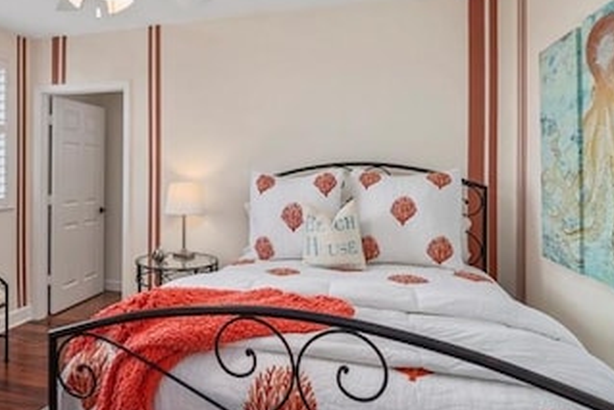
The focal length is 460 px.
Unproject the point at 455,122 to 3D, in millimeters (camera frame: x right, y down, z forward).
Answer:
(990, -575, 3066)

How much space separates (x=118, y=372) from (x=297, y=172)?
2.09 metres

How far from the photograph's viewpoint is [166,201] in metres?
3.46

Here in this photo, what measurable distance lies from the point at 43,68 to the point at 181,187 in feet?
5.89

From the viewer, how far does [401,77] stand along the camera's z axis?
3108 mm

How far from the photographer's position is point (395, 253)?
2589 millimetres

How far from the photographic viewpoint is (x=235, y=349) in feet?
4.55

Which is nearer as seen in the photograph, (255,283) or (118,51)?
(255,283)

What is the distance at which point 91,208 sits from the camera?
467cm

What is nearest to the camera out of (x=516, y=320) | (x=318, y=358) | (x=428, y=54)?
(x=318, y=358)

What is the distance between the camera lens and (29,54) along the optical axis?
382 cm

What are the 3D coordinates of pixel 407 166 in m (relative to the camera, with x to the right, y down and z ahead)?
(0.68, -0.28, 3.14)

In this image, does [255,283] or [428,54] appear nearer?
[255,283]

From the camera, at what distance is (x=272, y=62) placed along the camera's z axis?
11.0 ft

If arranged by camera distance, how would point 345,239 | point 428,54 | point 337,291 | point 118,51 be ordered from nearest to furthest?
point 337,291 → point 345,239 → point 428,54 → point 118,51

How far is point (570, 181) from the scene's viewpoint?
2.05 metres

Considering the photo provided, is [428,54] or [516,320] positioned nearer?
[516,320]

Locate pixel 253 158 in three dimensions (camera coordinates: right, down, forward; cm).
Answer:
(-41, -37, 345)

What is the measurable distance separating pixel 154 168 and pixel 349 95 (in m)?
1.67

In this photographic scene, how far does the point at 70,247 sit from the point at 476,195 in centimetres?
359

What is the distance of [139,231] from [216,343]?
2777 millimetres

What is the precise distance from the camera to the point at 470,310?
65.5 inches

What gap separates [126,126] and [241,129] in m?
1.02
